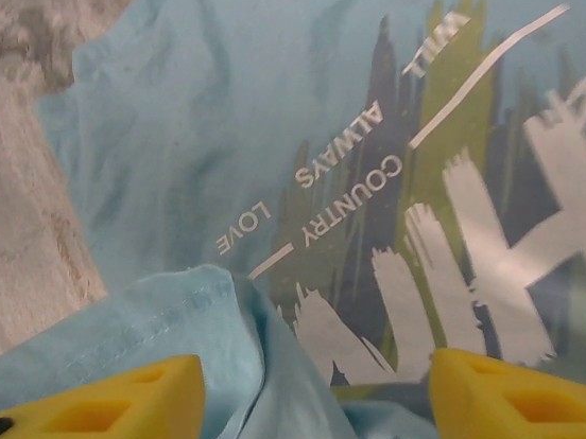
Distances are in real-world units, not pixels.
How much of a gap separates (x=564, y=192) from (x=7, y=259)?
16.95 inches

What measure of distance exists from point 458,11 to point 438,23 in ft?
0.035

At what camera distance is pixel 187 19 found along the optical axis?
30.5 cm

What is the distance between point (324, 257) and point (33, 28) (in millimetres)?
410

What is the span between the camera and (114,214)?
32.5cm

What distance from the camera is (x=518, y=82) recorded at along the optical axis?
183 mm

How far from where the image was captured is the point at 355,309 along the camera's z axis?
227 millimetres

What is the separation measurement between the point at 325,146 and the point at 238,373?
0.155m

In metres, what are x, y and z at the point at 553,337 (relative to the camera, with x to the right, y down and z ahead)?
(0.110, 0.050, 0.169)

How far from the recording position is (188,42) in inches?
12.18

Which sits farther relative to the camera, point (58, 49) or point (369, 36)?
point (58, 49)

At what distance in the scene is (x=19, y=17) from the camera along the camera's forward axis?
0.451m

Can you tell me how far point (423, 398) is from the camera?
0.665 ft

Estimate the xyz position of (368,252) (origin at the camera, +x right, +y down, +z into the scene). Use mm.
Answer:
(42, 19, 229)

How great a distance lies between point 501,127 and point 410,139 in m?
0.048

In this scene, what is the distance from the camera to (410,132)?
223 millimetres

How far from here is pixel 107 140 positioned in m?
0.337

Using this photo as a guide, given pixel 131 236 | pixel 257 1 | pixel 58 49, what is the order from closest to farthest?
pixel 257 1 → pixel 131 236 → pixel 58 49

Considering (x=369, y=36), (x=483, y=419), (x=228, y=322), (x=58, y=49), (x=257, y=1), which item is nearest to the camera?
(x=483, y=419)

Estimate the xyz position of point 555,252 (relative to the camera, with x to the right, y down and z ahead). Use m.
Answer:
(0.113, 0.014, 0.173)

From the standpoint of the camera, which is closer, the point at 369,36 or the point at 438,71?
the point at 438,71

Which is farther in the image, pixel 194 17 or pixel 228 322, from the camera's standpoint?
pixel 194 17

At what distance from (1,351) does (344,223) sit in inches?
12.72
